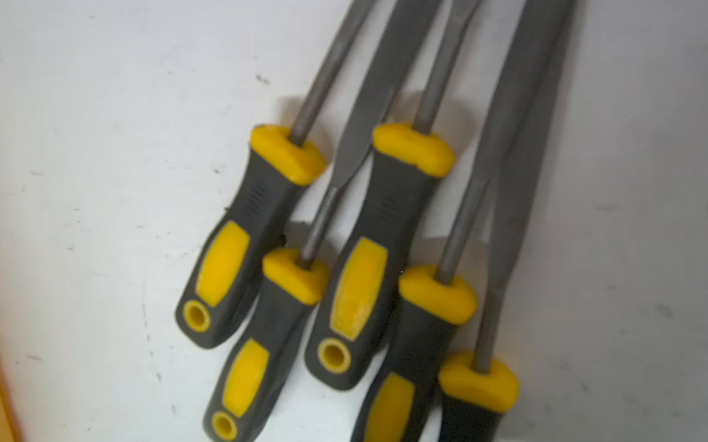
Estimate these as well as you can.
In this image, the depth of pixel (x=113, y=160) is roughly 5 inches.
Pixel (x=118, y=288) appears at a camera distance of 6 inches.
The camera's distance to pixel (x=698, y=79) comes out to 3 inches.
From where the picture was taken, pixel (x=478, y=435) is about 4 inches away.
As far as I can tell, pixel (x=656, y=49) is 3 inches from the camera.
